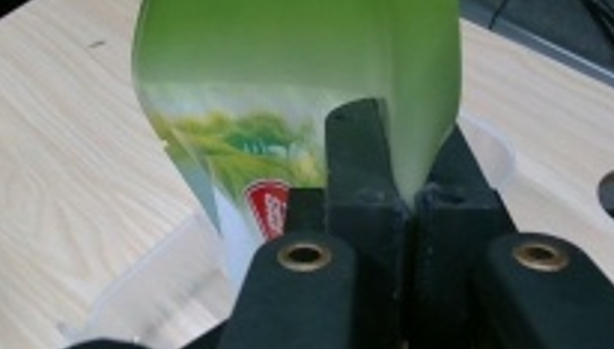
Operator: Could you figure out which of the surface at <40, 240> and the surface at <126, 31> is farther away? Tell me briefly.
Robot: The surface at <126, 31>, by depth.
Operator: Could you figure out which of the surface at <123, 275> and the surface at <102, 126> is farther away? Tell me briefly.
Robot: Looks like the surface at <102, 126>.
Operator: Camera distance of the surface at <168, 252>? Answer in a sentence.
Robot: The depth is 16 in.
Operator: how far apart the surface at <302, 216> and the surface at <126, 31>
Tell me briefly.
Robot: 21 in or so.
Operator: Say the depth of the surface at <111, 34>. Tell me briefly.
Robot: Depth: 23 in.
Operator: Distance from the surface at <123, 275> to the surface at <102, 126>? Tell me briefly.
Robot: Around 7 in, point to point.
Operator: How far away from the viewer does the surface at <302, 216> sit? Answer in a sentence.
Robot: That's 4 in.
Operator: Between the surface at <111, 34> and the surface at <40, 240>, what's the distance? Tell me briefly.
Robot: Close to 8 in.
